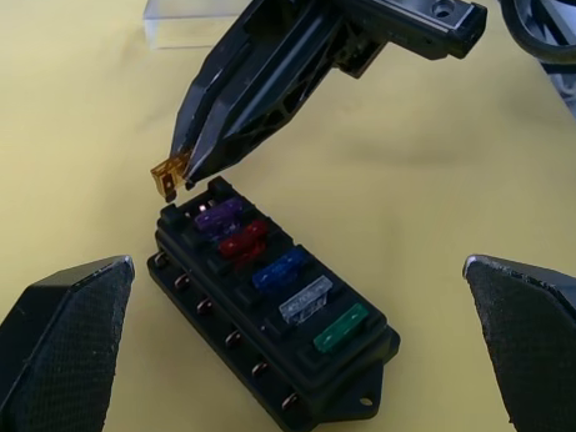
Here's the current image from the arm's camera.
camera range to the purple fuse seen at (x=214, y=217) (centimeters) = 18.4
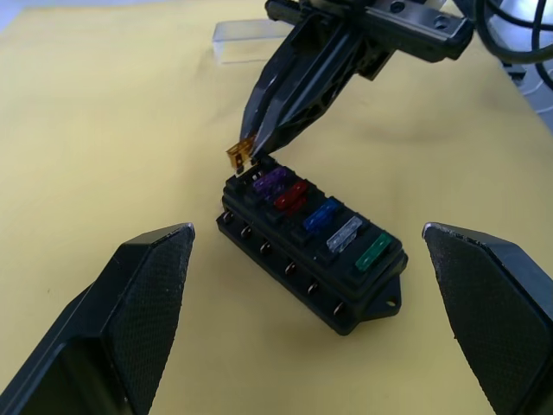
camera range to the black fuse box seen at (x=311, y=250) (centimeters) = 15.5
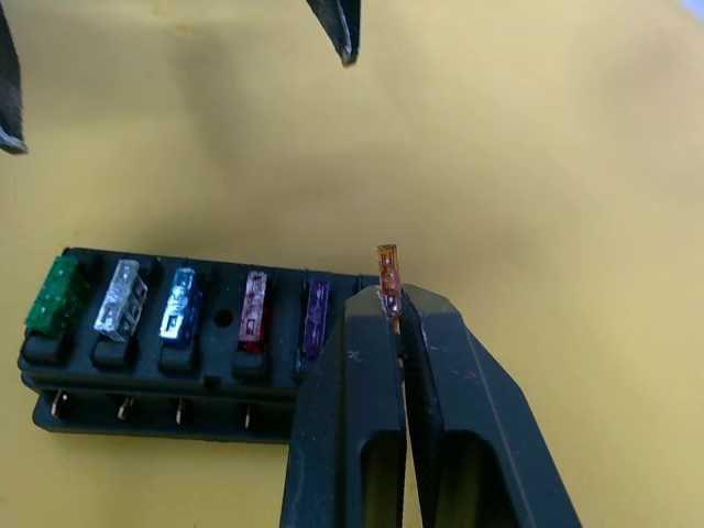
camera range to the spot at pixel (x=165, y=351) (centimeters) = 9.9
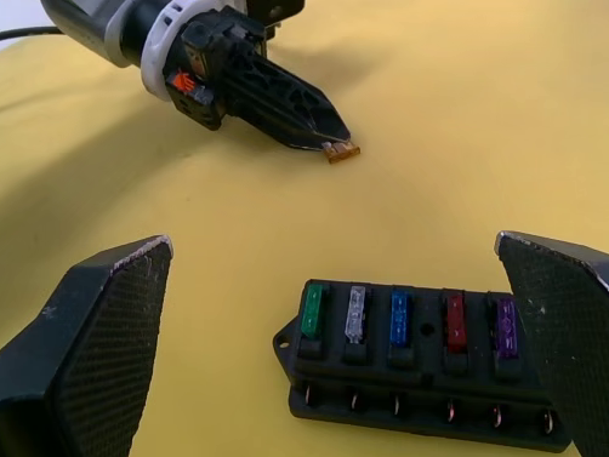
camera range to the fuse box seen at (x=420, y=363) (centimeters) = 15.0
